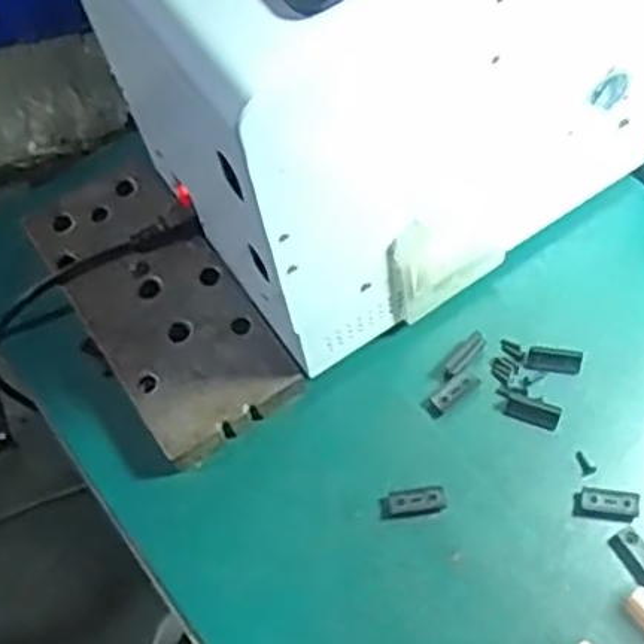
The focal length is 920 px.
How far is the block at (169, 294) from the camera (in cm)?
65.2
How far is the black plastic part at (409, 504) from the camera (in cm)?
58.3
